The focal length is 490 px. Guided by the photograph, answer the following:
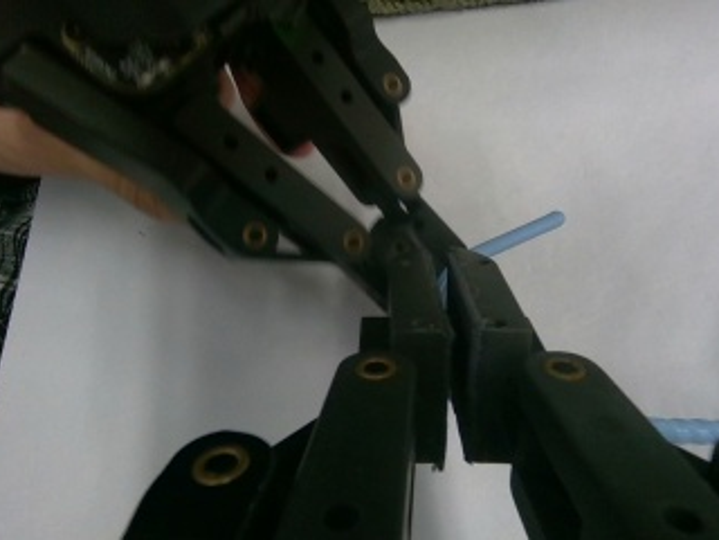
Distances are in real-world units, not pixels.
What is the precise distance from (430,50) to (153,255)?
138 millimetres

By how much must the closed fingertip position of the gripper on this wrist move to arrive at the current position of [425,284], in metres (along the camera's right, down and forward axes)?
(-0.004, -0.004, -0.023)

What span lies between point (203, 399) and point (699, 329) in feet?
0.524

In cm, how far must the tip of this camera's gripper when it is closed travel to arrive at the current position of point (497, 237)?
6.7

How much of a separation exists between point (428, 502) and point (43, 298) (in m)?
0.149

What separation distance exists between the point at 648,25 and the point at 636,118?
1.98 inches

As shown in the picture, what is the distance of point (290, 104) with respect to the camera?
0.130 m

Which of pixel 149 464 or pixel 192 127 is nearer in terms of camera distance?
pixel 192 127

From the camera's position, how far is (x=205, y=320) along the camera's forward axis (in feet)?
0.556

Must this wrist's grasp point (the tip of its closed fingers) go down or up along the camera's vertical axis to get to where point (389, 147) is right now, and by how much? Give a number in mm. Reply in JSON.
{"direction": "up", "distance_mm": 38}

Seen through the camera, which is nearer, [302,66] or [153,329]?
[302,66]

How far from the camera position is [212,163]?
0.107 metres

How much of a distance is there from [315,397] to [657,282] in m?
0.118

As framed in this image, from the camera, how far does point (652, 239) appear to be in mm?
161

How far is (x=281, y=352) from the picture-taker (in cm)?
16.2

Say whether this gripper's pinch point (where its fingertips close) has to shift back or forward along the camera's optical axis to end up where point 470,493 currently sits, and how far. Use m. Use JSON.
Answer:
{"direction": "forward", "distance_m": 0.027}

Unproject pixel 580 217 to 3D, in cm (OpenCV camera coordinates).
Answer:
(7.8, -1.9, 16.8)

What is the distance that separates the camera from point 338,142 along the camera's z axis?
12.8cm

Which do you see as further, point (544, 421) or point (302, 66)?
point (302, 66)

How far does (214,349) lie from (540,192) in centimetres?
12.6

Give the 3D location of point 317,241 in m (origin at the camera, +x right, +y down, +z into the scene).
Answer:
(-0.009, -0.007, 0.115)

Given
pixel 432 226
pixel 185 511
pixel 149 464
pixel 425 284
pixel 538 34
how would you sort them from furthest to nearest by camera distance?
1. pixel 538 34
2. pixel 149 464
3. pixel 432 226
4. pixel 425 284
5. pixel 185 511

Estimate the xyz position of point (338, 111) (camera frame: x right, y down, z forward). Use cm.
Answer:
(-0.5, -3.9, 12.0)

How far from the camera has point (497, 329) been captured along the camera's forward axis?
0.073 metres

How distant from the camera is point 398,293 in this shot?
85mm

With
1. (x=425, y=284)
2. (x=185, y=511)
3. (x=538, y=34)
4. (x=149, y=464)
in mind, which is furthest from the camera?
(x=538, y=34)

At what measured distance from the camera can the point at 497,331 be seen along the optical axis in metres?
0.073
